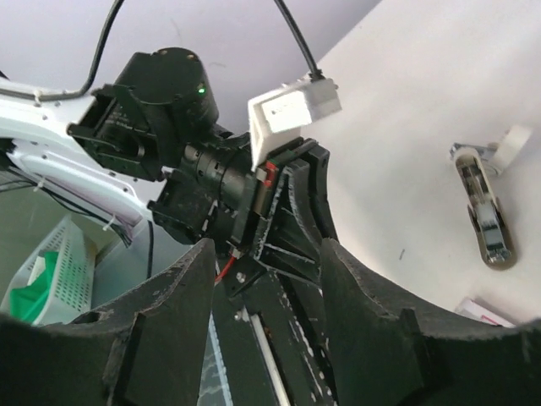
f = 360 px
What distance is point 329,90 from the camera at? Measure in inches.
Point 329,90 sits about 9.6in away.

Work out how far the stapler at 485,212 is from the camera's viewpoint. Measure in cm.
I'd say 33.3cm.

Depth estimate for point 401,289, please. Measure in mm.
I'd say 93mm.

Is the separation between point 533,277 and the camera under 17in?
yes

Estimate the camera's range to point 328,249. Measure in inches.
About 5.1in.

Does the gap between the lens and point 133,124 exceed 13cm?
yes

